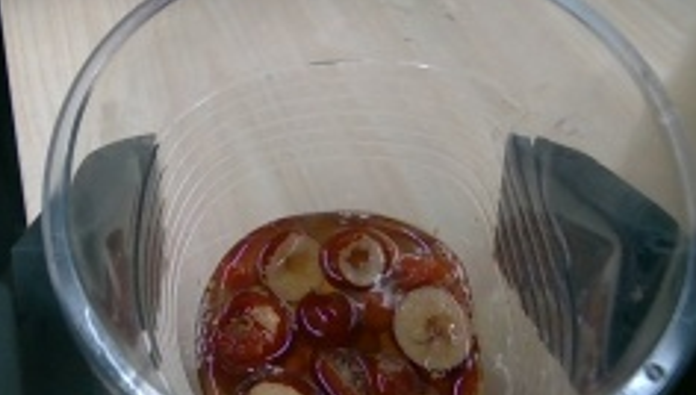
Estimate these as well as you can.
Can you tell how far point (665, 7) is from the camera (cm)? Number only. 24.0
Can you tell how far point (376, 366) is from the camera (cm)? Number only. 10.5
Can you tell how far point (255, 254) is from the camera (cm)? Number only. 11.9
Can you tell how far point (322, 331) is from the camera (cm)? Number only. 10.9
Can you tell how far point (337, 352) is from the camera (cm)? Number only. 10.6
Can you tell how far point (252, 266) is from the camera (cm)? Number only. 11.8
